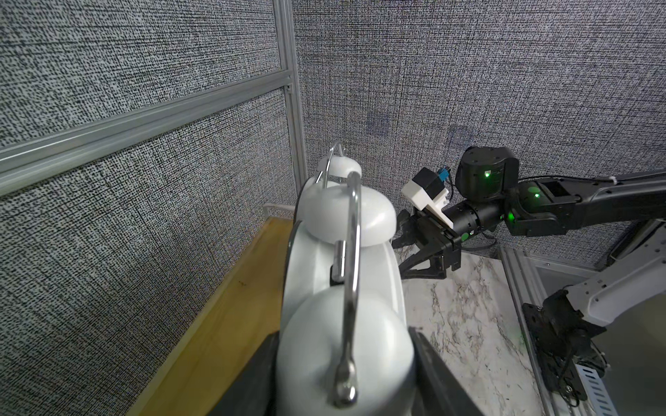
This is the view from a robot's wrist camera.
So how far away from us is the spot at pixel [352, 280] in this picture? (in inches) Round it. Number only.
3
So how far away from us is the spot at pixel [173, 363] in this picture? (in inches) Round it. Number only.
9
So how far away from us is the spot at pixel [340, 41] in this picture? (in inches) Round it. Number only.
24
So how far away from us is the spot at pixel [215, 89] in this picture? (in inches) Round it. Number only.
18
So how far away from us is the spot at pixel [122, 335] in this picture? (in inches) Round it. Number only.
16
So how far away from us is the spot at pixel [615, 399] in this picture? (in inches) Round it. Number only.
19
